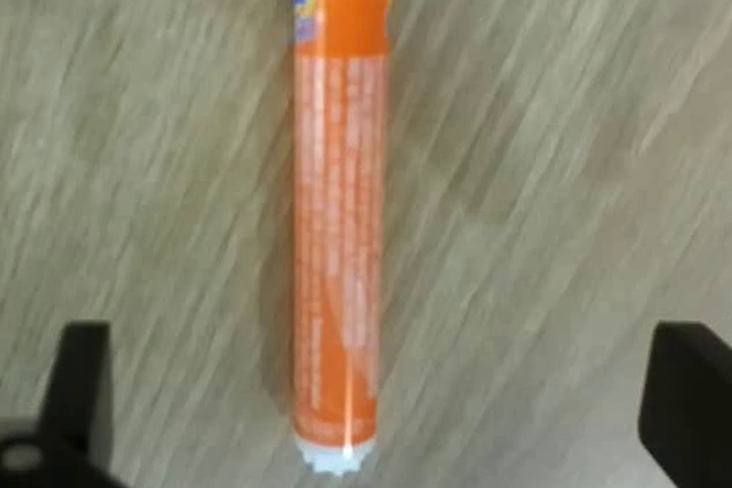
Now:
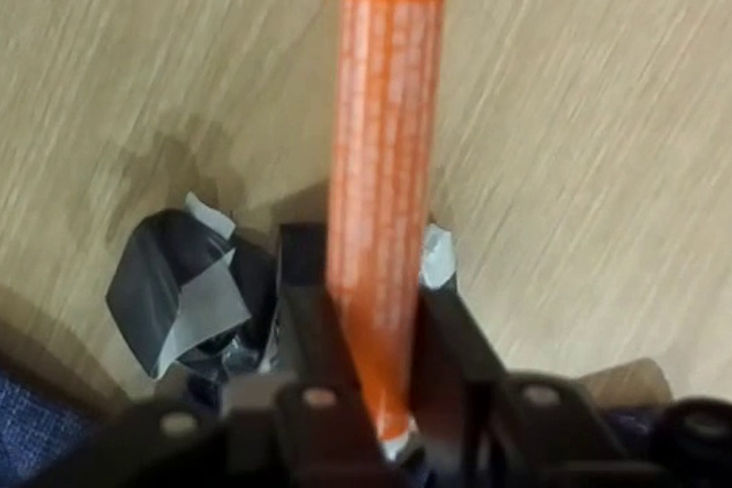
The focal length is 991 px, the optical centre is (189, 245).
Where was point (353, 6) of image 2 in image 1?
moved
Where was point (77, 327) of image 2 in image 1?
out of view
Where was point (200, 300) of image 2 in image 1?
out of view
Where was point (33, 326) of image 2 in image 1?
out of view
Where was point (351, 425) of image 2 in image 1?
on the gripper
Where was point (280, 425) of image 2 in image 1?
on the gripper
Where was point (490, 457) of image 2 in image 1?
on the gripper
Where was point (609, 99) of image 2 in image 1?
out of view
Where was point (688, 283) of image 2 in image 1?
out of view
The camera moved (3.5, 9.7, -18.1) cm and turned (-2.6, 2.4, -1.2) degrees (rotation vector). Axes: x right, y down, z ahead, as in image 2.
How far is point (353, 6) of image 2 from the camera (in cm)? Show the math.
Match in image 1: it moved, so can't triangulate
Estimated depth ≈ 15.4 cm
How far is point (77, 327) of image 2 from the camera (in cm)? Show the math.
Match in image 1: out of view, so can't triangulate
Estimated depth ≈ 42.5 cm
